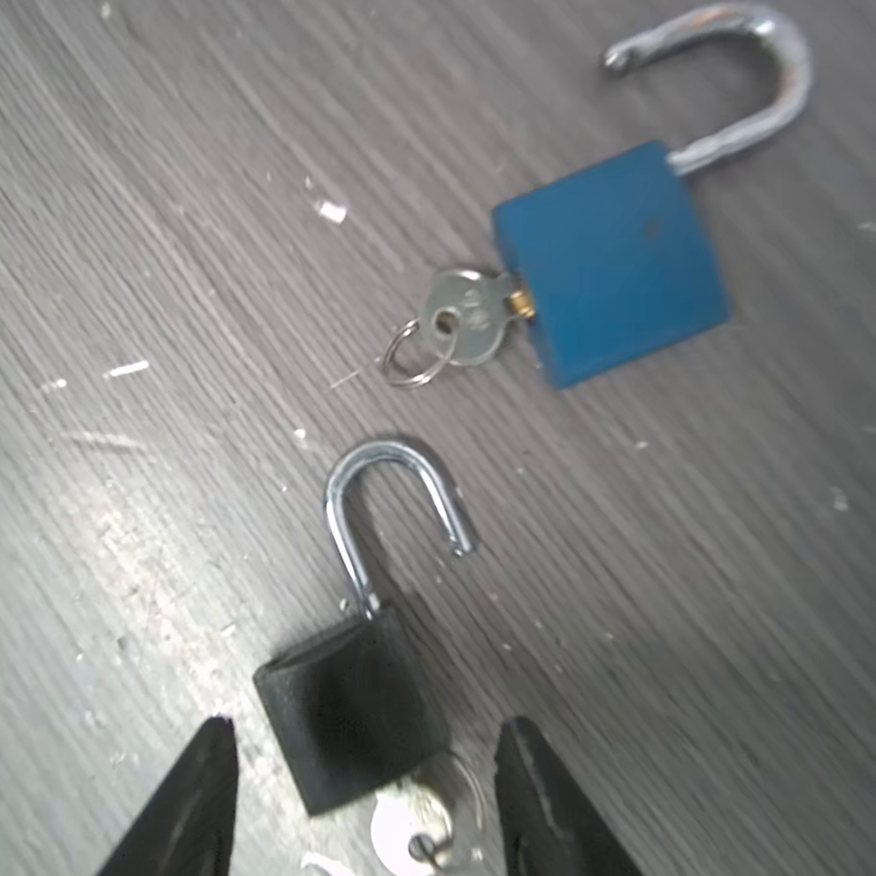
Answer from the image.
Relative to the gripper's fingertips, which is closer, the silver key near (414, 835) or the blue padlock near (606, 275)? The silver key
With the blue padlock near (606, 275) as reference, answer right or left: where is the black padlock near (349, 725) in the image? Left
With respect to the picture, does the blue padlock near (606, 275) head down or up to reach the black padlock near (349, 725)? Down
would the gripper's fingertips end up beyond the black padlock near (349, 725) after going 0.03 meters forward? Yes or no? Yes
